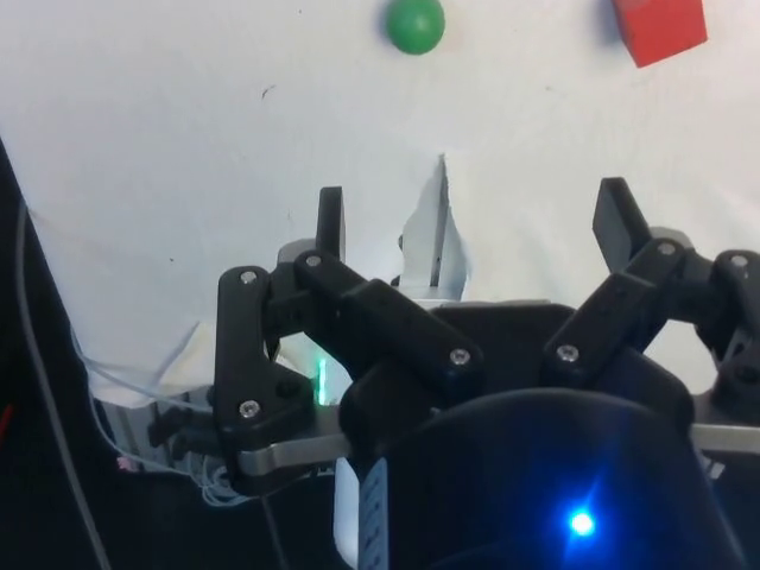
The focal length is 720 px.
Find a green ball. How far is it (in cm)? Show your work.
Location: (415, 24)
Edges: (382, 27), (444, 27)
Apparent size = 444 - 382 = 62 px
Real size ≈ 4.5 cm
Distance = focal length * real size / apparent size = 720 * 4.5 / 62 = 52.3 cm
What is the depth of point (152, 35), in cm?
55.4
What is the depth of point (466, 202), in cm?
65.7
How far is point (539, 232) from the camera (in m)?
0.688
